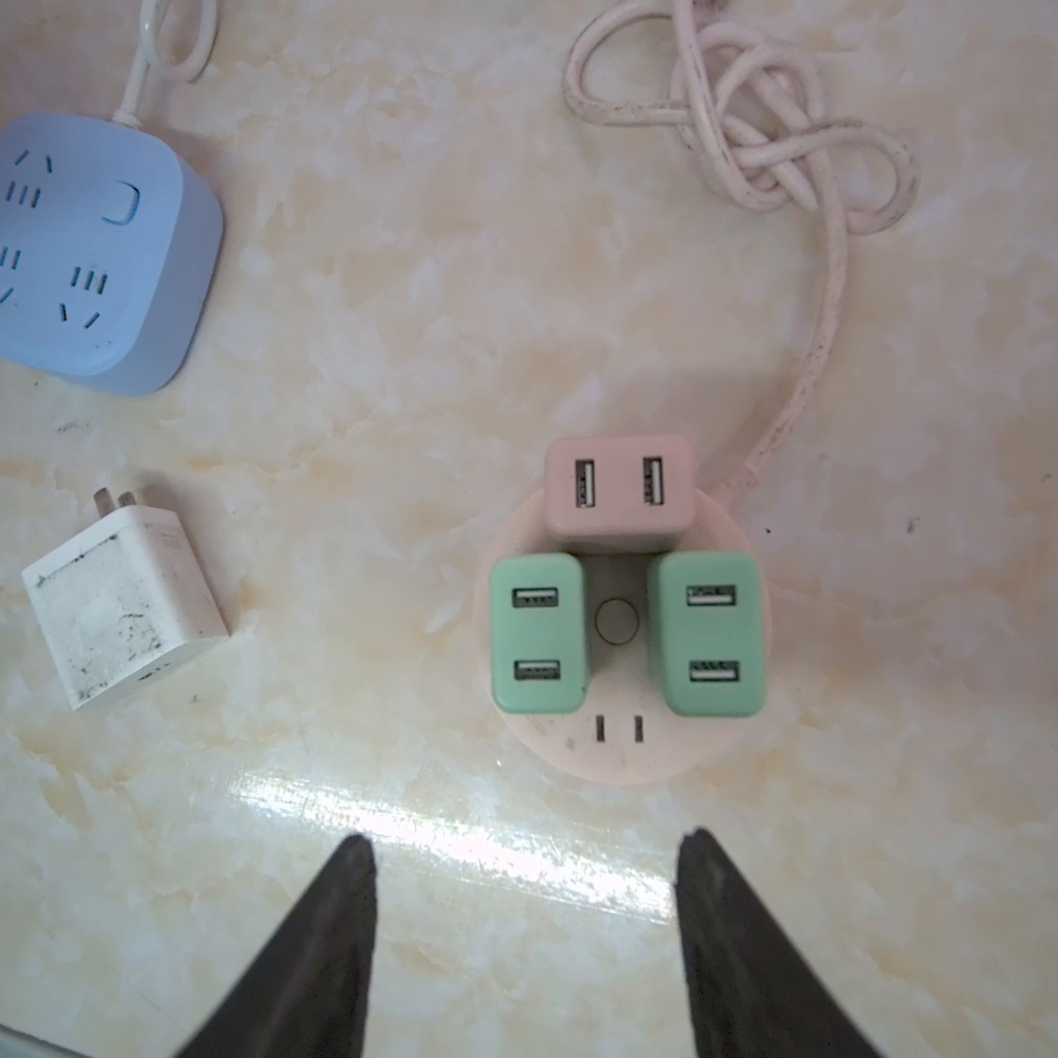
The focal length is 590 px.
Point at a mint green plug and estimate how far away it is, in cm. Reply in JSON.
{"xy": [537, 630], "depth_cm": 16.0}
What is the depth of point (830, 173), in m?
0.21
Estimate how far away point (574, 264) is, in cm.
24.3
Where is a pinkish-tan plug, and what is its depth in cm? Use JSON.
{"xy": [622, 484], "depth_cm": 15.9}
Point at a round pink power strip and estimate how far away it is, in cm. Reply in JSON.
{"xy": [613, 757], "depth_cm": 19.8}
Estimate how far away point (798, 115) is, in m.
0.22
